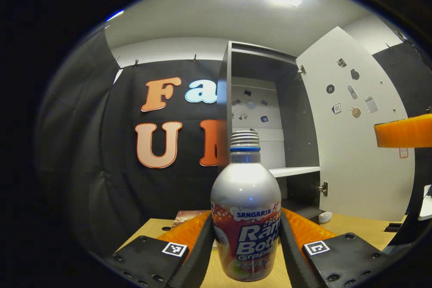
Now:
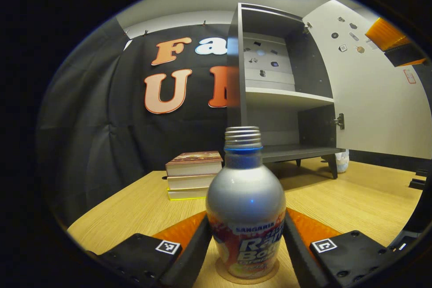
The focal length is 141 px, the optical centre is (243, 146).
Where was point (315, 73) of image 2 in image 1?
[305, 133]
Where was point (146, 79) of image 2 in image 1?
[137, 128]
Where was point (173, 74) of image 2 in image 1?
[164, 126]
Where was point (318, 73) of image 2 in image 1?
[307, 134]
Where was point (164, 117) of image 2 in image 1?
[158, 171]
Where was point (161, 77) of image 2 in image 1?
[152, 127]
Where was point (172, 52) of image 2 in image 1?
[162, 96]
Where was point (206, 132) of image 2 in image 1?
[198, 188]
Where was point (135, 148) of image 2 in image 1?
[131, 196]
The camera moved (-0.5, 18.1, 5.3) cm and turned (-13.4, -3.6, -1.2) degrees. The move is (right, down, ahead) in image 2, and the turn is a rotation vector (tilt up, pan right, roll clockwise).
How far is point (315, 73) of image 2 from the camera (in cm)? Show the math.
In image 1: (305, 133)
Lens distortion: too large to triangulate
Estimated depth: about 49.4 cm
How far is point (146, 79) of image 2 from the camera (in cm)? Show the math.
In image 1: (137, 128)
Lens distortion: too large to triangulate
Estimated depth: about 66.3 cm
